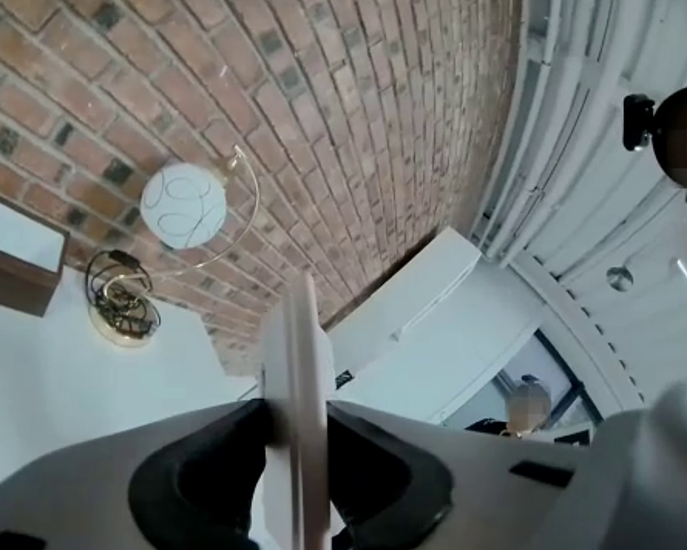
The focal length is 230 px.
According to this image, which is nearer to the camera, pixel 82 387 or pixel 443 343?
pixel 82 387

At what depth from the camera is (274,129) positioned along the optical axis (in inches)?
16.86

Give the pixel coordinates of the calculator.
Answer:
(297, 342)

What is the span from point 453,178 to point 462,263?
0.476 metres

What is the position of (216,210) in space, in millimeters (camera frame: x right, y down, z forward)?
(-187, -101, 312)

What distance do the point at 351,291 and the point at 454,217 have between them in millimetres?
959

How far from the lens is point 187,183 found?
260 millimetres

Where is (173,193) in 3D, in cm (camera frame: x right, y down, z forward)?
(-22.0, -11.3, 24.9)

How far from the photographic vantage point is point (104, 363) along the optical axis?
24.3 centimetres

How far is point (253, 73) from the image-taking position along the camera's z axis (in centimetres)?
32.4

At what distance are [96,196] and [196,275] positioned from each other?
322 mm

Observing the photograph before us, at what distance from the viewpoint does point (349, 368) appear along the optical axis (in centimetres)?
127.7

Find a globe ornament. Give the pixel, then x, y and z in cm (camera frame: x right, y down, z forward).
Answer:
[181, 206], at (-21.1, -9.6, 25.7)

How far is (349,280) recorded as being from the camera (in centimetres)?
120.9

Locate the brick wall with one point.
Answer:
(300,31)

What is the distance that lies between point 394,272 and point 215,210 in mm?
1393

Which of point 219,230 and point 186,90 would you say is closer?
point 186,90

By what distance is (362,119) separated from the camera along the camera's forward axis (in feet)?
1.840

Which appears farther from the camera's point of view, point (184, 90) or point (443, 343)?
point (443, 343)

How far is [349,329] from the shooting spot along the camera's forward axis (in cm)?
135.4
